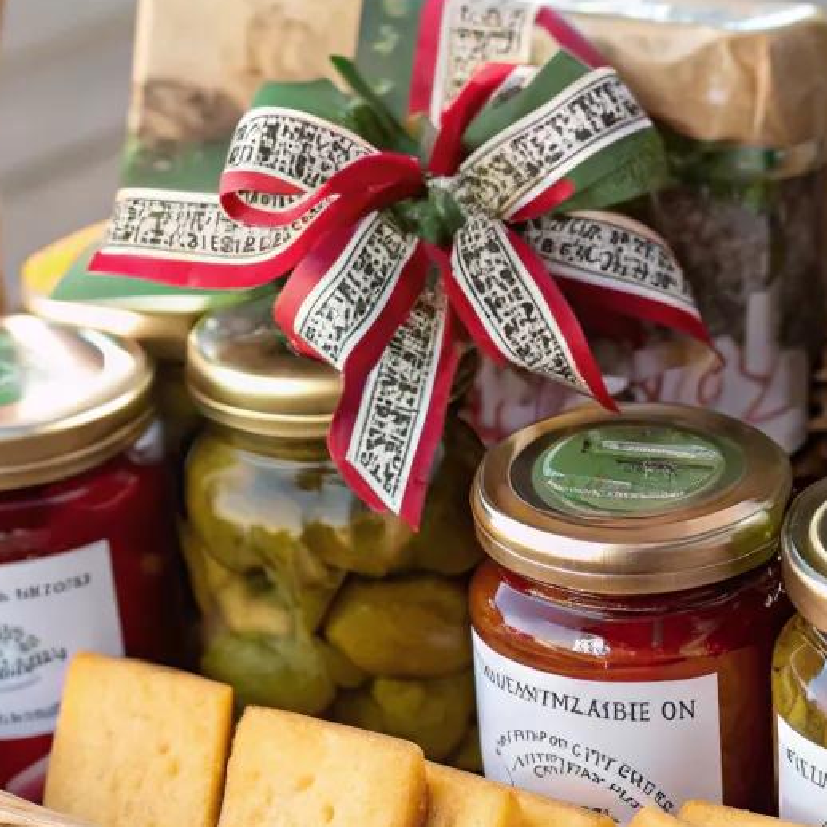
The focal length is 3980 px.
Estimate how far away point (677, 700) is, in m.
0.84
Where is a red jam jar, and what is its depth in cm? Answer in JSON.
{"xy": [5, 530], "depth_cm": 90.4}
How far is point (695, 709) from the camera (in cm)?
84.3
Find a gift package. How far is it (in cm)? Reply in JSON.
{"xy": [471, 23], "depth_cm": 95.2}
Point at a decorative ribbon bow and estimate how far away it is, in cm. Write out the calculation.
Pixel: (427, 241)
Endpoints: (94, 265), (658, 237)
Span in pixels = √((658 - 94)² + (265 - 237)²) = 565 px
Real span ≈ 12.9 cm
Distance = focal length · real span / span in pixels = 3980 · 12.9 / 565 = 90.9 cm
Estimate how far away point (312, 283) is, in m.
0.89
